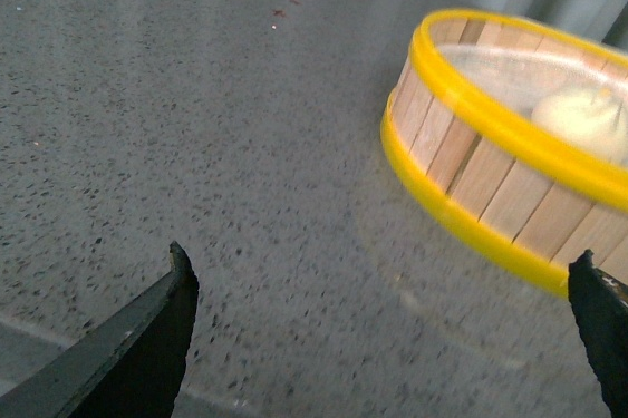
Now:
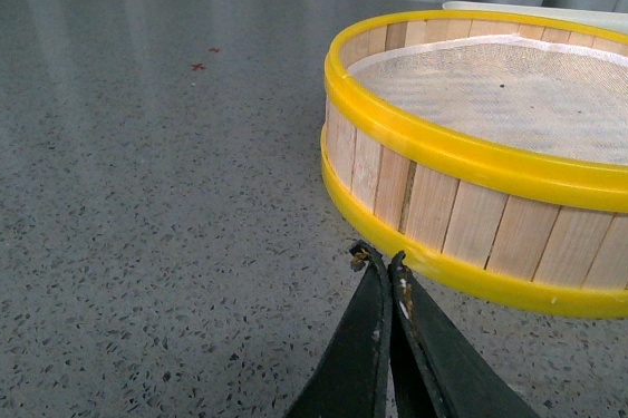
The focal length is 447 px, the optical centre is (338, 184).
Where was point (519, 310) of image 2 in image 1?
[530, 285]
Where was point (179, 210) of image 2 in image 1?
[255, 129]
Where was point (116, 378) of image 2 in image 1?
[199, 241]
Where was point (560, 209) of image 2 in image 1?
[593, 204]
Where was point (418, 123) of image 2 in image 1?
[494, 104]
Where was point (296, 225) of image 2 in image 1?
[353, 169]
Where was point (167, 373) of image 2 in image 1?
[239, 250]
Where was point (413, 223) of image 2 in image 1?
[461, 190]
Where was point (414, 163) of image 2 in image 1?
[479, 137]
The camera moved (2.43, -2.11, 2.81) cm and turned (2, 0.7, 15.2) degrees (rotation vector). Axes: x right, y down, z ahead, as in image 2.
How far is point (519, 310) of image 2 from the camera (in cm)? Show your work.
Same point in image 1: (530, 285)
Lens distortion: small
Without the rotation = (530, 285) rotated by (-2, -0.7, -15.2) degrees = (547, 247)
Disparity in y = 247 - 310 = -63 px
Pixels from centre = 247 - 184 = 63 px
Depth = (focal length · move down - pixels from centre · move ahead) / disparity = (447 · (-2.11) - 63 · 2.81) / (-63) = (-943.17 - 177.03) / (-63) = -1120.2 / (-63) = 17.8 cm
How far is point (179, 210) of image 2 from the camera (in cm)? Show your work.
Same point in image 1: (255, 129)
Lens distortion: small
Without the rotation = (255, 129) rotated by (-2, -0.7, -15.2) degrees = (240, 169)
Disparity in x = 240 - 179 = 61 px
Pixels from centre = 240 - 338 = -98 px
Depth = (focal length · move right - pixels from centre · move ahead) / disparity = (447 · 2.43 - (-98) · 2.81) / 61 = (1086.21 - (-275.38)) / 61 = 1361.59 / 61 = 22.3 cm
